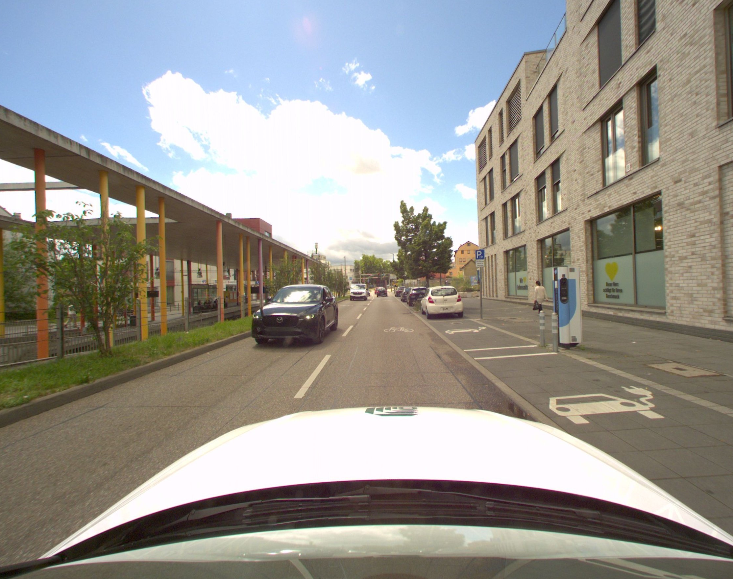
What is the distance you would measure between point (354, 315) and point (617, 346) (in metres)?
12.4

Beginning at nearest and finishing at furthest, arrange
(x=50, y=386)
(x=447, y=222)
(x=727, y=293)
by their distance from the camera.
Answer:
1. (x=50, y=386)
2. (x=727, y=293)
3. (x=447, y=222)

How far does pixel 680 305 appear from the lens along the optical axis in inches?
295

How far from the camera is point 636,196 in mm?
8937

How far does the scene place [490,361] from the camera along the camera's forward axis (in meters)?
6.19

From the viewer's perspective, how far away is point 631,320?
937 cm

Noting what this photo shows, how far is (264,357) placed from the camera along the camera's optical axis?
7.28 m

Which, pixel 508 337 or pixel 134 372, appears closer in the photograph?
pixel 134 372

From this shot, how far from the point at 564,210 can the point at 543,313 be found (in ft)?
29.2

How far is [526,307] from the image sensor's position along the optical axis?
56.8ft

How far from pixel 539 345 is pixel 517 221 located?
15.7 metres

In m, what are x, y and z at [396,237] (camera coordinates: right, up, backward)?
(1.97, 3.30, -20.24)

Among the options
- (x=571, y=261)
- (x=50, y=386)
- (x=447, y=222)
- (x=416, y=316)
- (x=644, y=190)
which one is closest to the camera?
(x=50, y=386)

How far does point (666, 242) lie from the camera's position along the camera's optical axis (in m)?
7.87

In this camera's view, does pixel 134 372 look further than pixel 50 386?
Yes

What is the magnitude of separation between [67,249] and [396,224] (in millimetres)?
15828

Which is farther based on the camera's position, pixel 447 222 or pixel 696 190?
pixel 447 222

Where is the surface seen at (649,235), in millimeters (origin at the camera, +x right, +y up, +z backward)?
(8652, 1635, -9153)

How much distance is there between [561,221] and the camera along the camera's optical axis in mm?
13965

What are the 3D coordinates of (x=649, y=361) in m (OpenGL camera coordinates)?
(4.99, -1.25, -5.31)

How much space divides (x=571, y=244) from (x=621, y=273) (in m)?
3.12

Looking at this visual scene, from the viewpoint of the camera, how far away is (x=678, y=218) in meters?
7.46

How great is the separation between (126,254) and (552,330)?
30.0 ft
